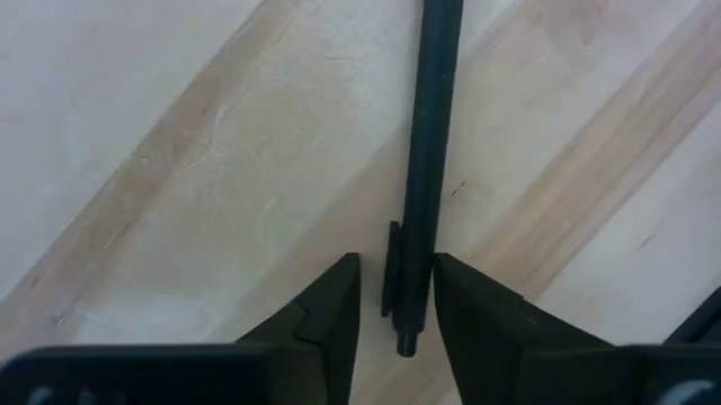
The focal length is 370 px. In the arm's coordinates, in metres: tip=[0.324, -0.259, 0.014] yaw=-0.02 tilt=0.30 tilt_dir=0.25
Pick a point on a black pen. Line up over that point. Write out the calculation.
Black pen: at (426, 169)
Spot straight below the gripper: (397, 269)
Error right in the image ≈ 0.006 m
Error up in the image ≈ 0.031 m
Image right, in the arm's axes = (cos(yaw), sin(yaw)) = (cos(-0.02), sin(-0.02)) = (1.000, -0.020)
Image up, in the arm's axes = (-sin(yaw), cos(yaw)) = (0.020, 1.000)
Move = error right · image right + error up · image up = 0.006 · (1.000, -0.020) + 0.031 · (0.020, 1.000) = (0.007, 0.031) m
New position = tip + move = (0.324, -0.259) + (0.007, 0.031) = (0.331, -0.228) m
Length of the move = √(0.007² + 0.031²) = 0.032 m
Lined up to begin with (within 0.02 m)? 0.032 ≥ 0.02, so no
